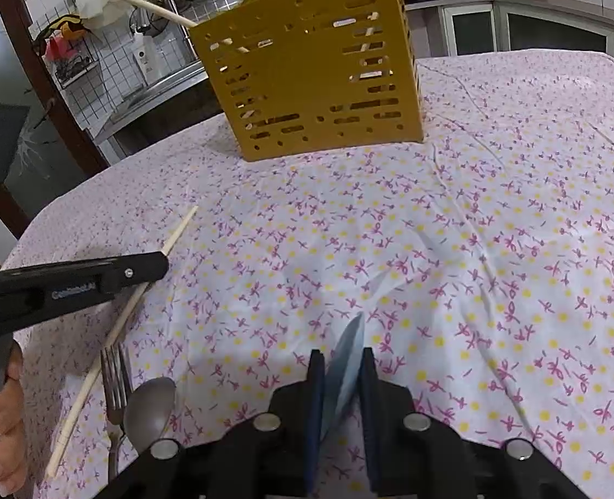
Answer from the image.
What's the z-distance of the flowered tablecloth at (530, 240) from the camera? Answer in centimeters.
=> Around 13.4 centimetres.
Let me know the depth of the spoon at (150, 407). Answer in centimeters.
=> Around 13.8 centimetres.
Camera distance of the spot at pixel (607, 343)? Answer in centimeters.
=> Around 8.7 centimetres.
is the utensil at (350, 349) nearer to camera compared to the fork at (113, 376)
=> Yes.
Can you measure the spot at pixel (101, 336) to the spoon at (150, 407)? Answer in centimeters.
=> Around 8.3 centimetres.
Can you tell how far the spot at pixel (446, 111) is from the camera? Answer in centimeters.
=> Around 24.3 centimetres.
